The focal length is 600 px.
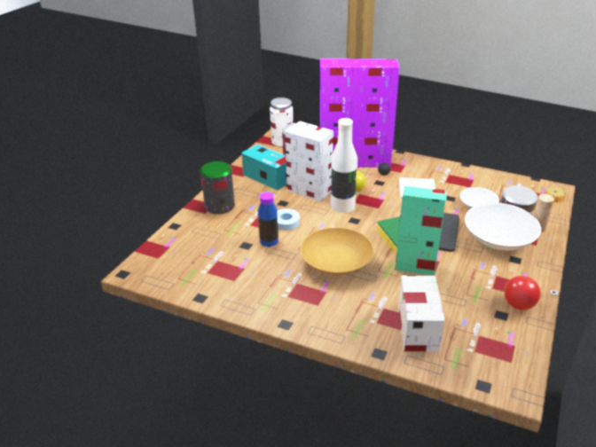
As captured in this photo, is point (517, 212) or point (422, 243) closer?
point (422, 243)

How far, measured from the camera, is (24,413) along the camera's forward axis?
1952mm

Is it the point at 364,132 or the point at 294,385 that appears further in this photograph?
the point at 294,385

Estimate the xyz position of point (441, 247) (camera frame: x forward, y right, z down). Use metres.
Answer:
(1.333, 0.322, 0.055)

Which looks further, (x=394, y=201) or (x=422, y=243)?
(x=394, y=201)

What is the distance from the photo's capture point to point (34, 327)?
2.266 metres

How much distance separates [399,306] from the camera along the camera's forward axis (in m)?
1.169

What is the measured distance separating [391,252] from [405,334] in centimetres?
29.8

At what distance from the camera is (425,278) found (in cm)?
113.5

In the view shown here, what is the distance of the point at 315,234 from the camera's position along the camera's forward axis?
1344 millimetres

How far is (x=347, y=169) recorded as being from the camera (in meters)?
1.396

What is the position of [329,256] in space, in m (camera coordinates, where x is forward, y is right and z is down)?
(1.320, 0.070, 0.073)

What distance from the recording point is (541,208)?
1.352m

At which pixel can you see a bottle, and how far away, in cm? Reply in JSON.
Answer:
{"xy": [268, 220], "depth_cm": 131.8}

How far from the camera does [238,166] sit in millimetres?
1661

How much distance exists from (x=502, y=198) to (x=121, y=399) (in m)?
1.356

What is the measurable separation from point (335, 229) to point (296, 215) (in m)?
0.119

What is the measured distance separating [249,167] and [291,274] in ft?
1.360

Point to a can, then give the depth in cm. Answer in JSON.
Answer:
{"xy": [520, 198], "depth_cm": 144.5}
